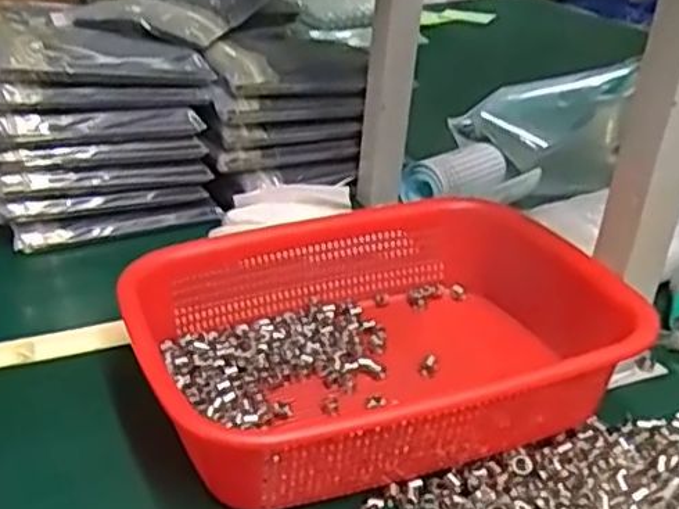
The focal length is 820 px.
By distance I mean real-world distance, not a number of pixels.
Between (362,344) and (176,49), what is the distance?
0.353 meters

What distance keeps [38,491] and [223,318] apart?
183 millimetres

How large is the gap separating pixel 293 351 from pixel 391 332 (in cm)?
7.6

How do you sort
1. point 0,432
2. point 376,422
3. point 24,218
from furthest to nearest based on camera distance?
point 24,218
point 0,432
point 376,422

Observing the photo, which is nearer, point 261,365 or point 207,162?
point 261,365

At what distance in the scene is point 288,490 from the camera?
0.423m

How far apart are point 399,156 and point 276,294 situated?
0.267m

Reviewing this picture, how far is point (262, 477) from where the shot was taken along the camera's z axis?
40.6 centimetres

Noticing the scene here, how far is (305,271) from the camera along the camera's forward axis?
23.35 inches

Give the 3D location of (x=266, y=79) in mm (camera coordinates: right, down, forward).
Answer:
(-65, -152, 730)

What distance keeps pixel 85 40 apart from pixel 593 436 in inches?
21.05

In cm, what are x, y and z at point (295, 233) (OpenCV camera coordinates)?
(-3.1, -1.4, 58.2)

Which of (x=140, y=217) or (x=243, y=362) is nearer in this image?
(x=243, y=362)

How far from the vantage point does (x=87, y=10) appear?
2.617ft

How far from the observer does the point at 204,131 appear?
74.0cm

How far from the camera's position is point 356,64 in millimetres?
781

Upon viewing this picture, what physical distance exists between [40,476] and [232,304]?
18.3 centimetres

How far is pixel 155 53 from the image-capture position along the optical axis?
73.4 centimetres

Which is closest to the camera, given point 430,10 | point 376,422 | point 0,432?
point 376,422

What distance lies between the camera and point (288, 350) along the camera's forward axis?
54.1cm

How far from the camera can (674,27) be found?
18.21 inches

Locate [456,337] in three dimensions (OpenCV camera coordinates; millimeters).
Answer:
(78, 57, 569)

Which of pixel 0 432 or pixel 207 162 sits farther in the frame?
pixel 207 162
